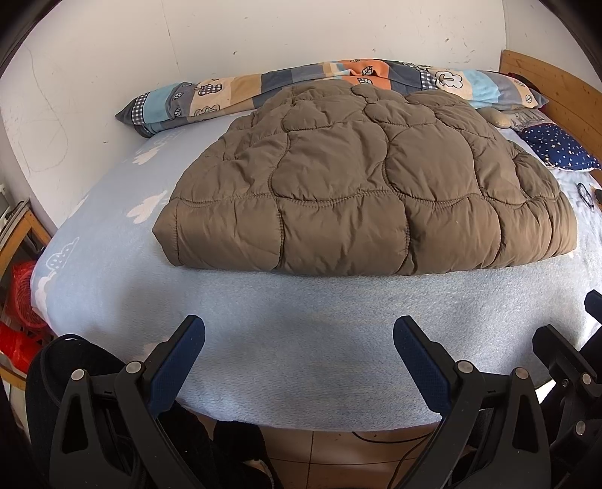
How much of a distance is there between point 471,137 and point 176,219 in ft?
1.01

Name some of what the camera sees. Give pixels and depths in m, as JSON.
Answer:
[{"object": "brown quilted puffer garment", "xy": [361, 195], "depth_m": 0.171}, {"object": "light blue bed", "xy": [294, 346], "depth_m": 0.176}, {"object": "long patchwork pillow", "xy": [342, 70], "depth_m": 0.624}]

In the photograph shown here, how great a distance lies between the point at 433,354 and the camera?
7.0cm

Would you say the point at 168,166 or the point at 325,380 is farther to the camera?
the point at 168,166

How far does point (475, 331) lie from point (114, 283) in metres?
0.43

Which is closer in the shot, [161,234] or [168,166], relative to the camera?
[161,234]

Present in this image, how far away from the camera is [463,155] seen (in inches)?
6.49

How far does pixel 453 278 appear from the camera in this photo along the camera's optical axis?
18.0cm

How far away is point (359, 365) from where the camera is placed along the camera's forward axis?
15.8 centimetres

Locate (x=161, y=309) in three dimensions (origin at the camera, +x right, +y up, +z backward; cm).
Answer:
(-15.4, -6.4, -21.8)

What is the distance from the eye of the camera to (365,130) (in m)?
0.19

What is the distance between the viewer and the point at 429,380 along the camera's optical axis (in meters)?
0.07

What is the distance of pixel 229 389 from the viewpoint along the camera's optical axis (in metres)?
0.16

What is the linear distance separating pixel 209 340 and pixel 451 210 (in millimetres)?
234

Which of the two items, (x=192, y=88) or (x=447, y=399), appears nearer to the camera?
(x=447, y=399)

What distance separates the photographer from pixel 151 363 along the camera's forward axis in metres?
0.07

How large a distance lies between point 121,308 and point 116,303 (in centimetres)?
1.7

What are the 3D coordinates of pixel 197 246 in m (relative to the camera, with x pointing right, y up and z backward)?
(-0.095, 0.003, -0.198)
